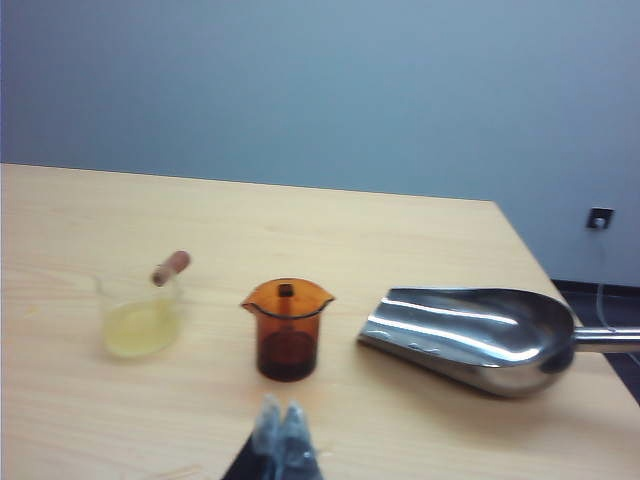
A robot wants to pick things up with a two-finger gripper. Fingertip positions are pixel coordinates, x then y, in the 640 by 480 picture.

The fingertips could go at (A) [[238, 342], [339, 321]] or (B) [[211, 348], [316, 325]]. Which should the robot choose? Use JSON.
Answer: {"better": "A", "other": "finger_hits_object"}

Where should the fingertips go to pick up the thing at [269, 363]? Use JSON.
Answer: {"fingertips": [[230, 326], [345, 328]]}

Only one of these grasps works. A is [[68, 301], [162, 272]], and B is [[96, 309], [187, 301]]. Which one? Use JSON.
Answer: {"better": "B", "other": "slips"}

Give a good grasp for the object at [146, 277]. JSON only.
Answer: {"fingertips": [[91, 304], [194, 304]]}

